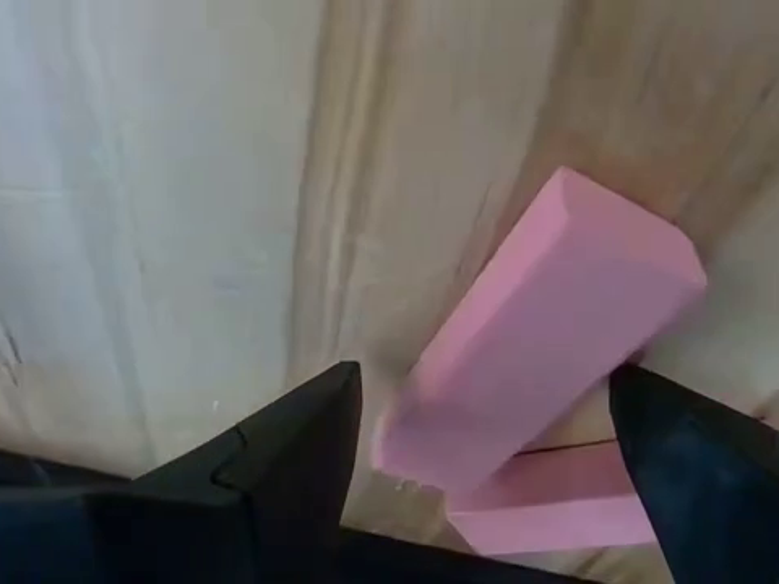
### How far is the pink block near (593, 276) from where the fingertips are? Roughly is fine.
roughly 4 centimetres

